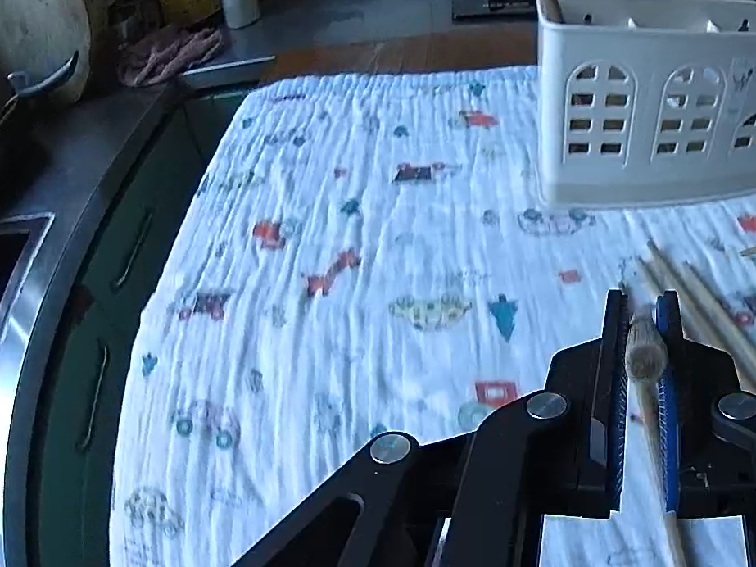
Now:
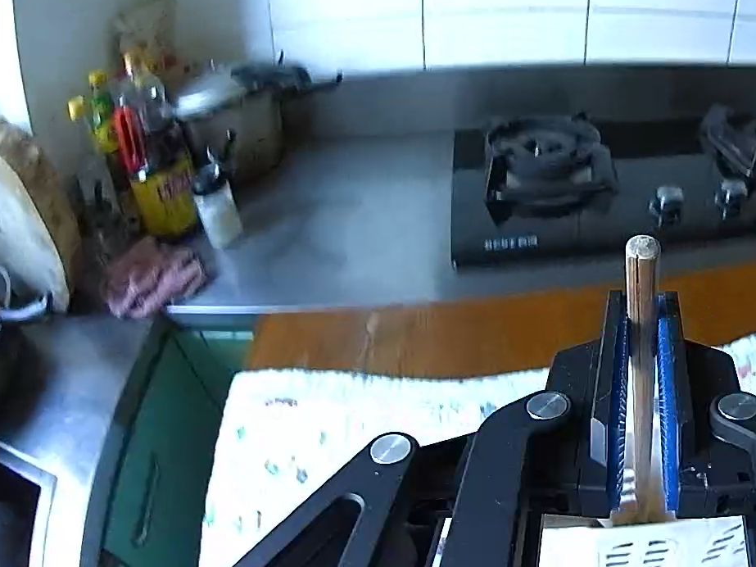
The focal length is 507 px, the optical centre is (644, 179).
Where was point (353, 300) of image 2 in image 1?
[361, 40]
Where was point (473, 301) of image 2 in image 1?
[469, 33]
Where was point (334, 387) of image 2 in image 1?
[340, 82]
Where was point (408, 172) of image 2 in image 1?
out of view
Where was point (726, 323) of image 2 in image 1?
hidden
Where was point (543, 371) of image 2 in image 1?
[529, 67]
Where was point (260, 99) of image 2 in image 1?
out of view
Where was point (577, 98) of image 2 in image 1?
out of view
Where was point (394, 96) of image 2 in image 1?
out of view
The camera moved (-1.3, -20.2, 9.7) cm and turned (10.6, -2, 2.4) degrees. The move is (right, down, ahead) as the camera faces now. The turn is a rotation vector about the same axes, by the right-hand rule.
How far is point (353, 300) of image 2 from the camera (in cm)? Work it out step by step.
Same point in image 1: (361, 40)
Lens distortion: too large to triangulate
Depth by eye ≈ 51.9 cm
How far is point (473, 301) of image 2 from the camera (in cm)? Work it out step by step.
Same point in image 1: (469, 33)
Lens distortion: too large to triangulate
Depth by eye ≈ 53.9 cm
